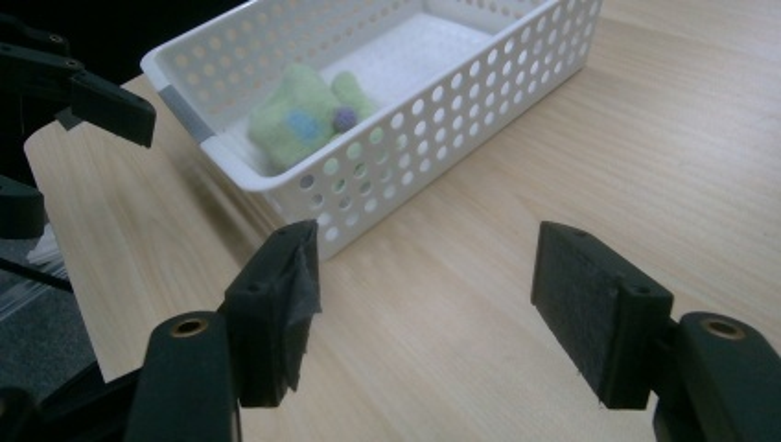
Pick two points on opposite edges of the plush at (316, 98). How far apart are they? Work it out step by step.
Physical size ≈ 8.7 cm
Edge pixels: (254, 141), (352, 75)
Size in the image = sqrt((352 - 254)^2 + (141 - 75)^2) = 118 px
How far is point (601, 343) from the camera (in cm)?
7.4
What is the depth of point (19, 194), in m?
0.137
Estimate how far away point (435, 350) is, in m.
0.208
